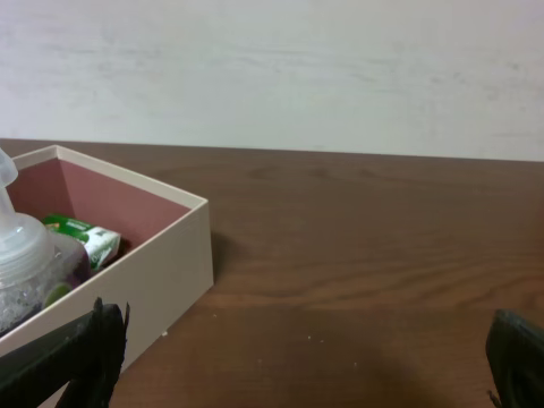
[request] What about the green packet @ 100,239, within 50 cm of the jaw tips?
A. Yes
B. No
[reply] A.
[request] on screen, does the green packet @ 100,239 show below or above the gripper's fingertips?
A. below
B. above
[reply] B.
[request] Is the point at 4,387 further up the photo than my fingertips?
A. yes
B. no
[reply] B.
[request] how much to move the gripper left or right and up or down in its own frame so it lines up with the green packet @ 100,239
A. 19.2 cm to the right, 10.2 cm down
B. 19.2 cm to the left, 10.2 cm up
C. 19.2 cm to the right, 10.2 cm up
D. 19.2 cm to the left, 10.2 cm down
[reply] D.
